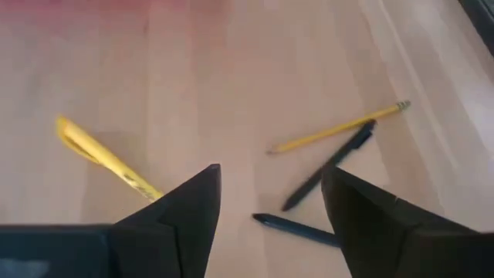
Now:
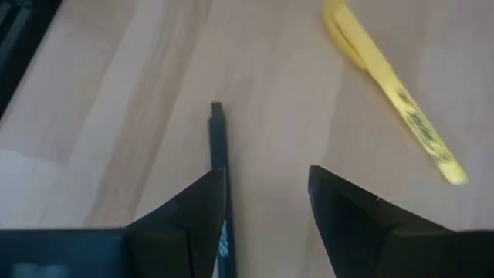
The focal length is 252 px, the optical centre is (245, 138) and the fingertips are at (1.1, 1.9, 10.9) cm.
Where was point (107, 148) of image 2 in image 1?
out of view
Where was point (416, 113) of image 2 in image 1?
[140, 185]
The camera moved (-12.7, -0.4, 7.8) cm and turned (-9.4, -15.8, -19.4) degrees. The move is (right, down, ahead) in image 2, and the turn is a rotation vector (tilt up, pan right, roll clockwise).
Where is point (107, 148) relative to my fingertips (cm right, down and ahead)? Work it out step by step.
Match in image 1: out of view, so can't triangulate
Estimated depth ≈ 13.6 cm
Right of the camera = (x - centre x) × depth / focal length = (107 - 245) × 13.6 / 252 = -7.4 cm
Down from the camera = (y - centre y) × depth / focal length = (148 - 138) × 13.6 / 252 = 0.5 cm
Offset = (right, down, depth) - fingertips = (-7.4, 0.5, 13.6) - (1.1, 1.9, 10.9) = (-8.5, -1.4, 2.7) cm
Would the fingertips close on that exact spot? no
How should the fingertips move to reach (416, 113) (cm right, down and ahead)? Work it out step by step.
Match in image 1: (140, 185)
Lens distortion: small
Corrected for the turn = (140, 185) rotated by (9.4, 15.8, 19.4) degrees = (212, 119)
Shift in x = 212 - 416 = -204 px
Pixels from centre = 212 - 245 = -33 px
Depth = (focal length × move right - pixels from centre × move ahead) / shift = (252 × (-12.7) - (-33) × 7.8) / (-204) = (-3200.4 - (-257.4)) / (-204) = -2943 / (-204) = 14.4 cm
Right of the camera = (x - centre x) × depth / focal length = (416 - 245) × 14.4 / 252 = 9.8 cm
Down from the camera = (y - centre y) × depth / focal length = (113 - 138) × 14.4 / 252 = -1.4 cm
Offset = (right, down, depth) - fingertips = (9.8, -1.4, 14.4) - (1.1, 1.9, 10.9) = (8.7, -3.3, 3.5) cm
Would the fingertips close on that exact spot? no
